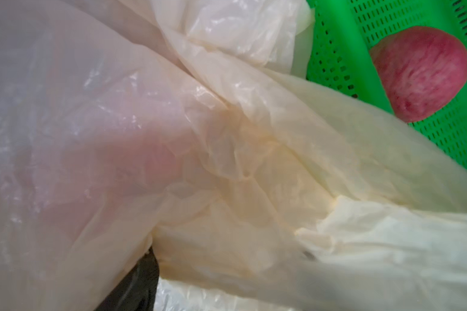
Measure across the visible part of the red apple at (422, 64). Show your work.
Actual size ≈ 6.6 cm
Opposite edges: (407, 28), (441, 107)
Size in the image = sqrt((441 - 407)^2 + (107 - 28)^2) = 86 px
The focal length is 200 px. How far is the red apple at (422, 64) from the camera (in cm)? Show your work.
Distance from the camera = focal length * actual size / size in the image = 200 * 6.6 / 86 = 15.3 cm
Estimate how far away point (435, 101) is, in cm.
16.3
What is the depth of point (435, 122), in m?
0.247
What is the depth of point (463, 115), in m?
0.254
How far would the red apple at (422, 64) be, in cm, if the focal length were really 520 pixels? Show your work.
Distance from the camera = focal length * actual size / size in the image = 520 * 6.6 / 86 = 39.9 cm
